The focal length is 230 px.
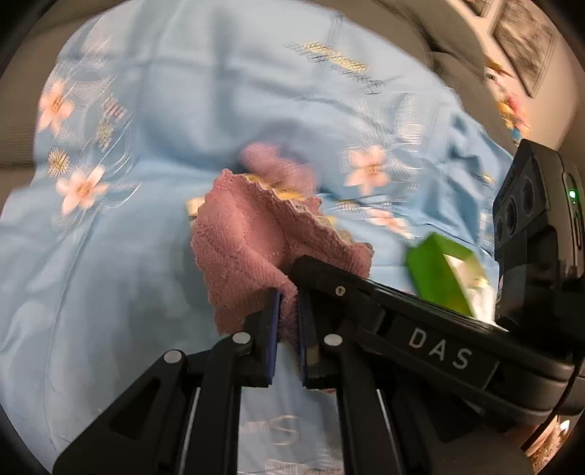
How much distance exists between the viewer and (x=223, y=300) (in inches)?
5.14

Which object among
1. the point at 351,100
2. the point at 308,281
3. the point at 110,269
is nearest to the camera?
the point at 308,281

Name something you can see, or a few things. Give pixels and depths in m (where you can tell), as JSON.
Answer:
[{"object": "light blue flowered bedsheet", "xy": [183, 110], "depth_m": 0.261}, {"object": "pink cloth", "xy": [252, 249]}, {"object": "green box", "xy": [439, 274], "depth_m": 0.267}]

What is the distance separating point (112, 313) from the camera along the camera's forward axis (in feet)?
0.490

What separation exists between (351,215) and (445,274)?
0.626 ft

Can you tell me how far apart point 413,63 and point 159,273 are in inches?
21.05

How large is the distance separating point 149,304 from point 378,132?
39.5cm

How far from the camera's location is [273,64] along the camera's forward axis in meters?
0.248

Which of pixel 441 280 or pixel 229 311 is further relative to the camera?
pixel 441 280

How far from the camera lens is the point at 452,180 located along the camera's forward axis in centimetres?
45.2

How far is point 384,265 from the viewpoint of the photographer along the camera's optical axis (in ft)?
1.044

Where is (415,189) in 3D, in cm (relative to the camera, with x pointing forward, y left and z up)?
(41.4, -25.7, 10.5)

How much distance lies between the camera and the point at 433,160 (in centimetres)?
36.6

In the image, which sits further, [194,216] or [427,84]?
[427,84]

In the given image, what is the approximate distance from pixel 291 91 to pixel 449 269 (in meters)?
0.334

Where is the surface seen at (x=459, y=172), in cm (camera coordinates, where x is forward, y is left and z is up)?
(43.7, -42.3, 16.9)

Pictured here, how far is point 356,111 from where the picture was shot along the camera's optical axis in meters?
0.304

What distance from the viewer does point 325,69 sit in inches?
10.46
